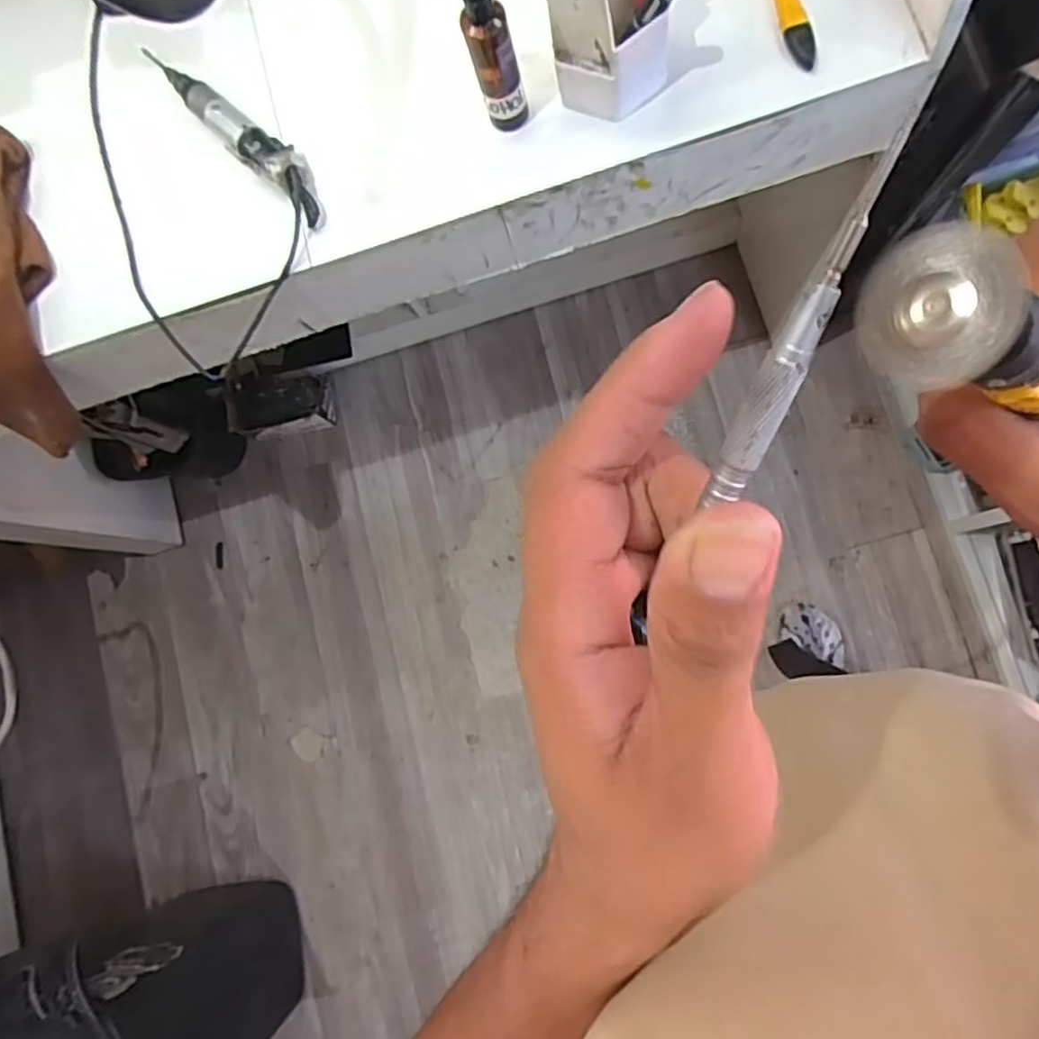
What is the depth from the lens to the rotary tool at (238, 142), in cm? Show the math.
Edges: (143, 47), (324, 220)
Actual size across the line of sight: about 24.3 cm
Size in the image = sqrt((324 - 143)^2 + (220 - 47)^2) = 250 px
Focal length: about 690 px
Distance = focal length * actual size / size in the image = 690 * 24.3 / 250 = 67.1 cm
